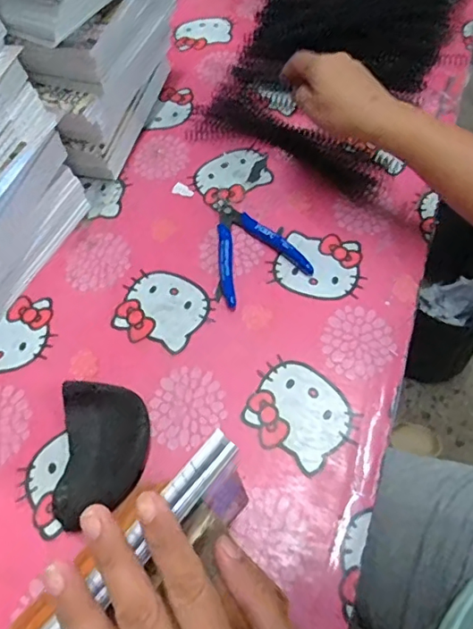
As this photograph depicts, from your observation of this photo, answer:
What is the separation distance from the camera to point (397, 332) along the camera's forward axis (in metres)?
0.46

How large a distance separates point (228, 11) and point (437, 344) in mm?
767

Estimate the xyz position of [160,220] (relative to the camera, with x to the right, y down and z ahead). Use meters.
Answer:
(-0.078, -0.100, 0.536)

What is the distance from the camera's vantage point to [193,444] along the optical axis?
428mm

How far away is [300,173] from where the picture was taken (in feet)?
1.81

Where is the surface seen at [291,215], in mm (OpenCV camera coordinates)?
(57, -103, 527)

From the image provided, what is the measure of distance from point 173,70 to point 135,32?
0.534 feet

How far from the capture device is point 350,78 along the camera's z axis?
433 millimetres

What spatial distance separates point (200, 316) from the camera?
0.48m

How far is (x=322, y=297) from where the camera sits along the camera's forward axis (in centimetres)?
48.2

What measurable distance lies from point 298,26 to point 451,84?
20.6 centimetres

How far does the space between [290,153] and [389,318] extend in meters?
0.22

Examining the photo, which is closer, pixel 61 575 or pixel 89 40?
pixel 61 575

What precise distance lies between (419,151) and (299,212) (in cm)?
14.9

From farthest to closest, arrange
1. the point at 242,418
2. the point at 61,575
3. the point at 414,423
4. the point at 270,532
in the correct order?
the point at 414,423 > the point at 242,418 > the point at 270,532 > the point at 61,575

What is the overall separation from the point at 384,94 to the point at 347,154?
0.11 m

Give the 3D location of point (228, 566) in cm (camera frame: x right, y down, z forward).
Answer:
(-0.3, 12.2, 27.5)

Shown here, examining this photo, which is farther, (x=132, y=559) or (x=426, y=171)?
(x=426, y=171)

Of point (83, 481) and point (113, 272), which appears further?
point (113, 272)

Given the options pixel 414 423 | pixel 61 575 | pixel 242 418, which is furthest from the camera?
pixel 414 423

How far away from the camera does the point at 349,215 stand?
1.703ft

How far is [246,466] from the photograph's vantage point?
1.367 feet

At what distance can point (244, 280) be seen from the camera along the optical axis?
49.5 cm
